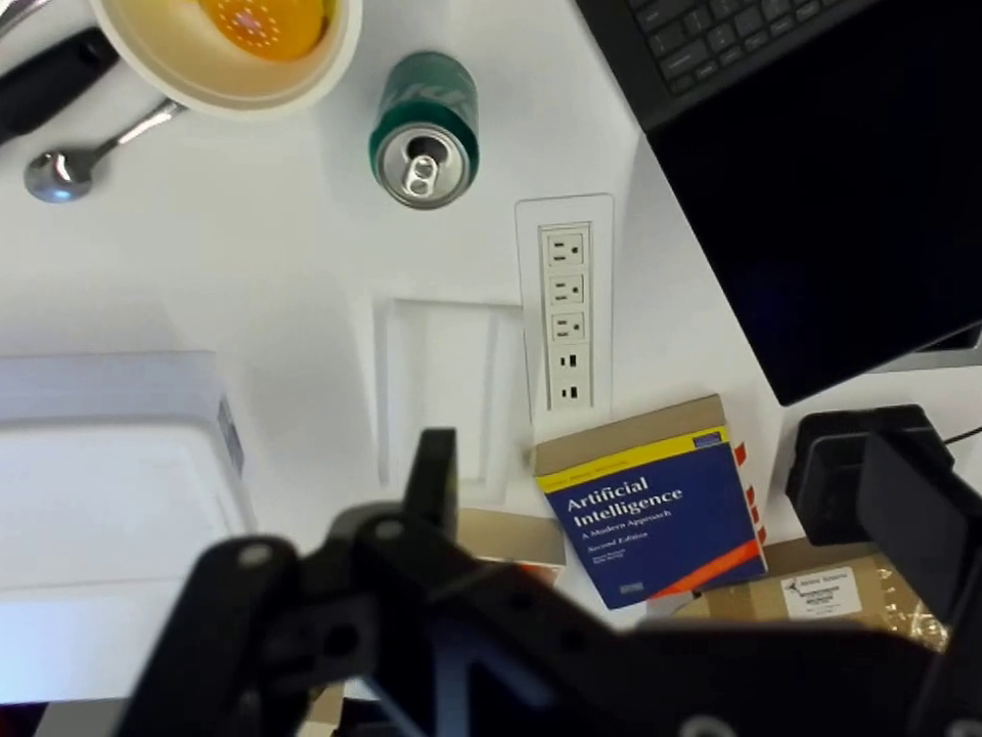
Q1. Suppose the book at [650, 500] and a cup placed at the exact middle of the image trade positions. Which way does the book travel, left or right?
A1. left

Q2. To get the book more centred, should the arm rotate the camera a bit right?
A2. yes

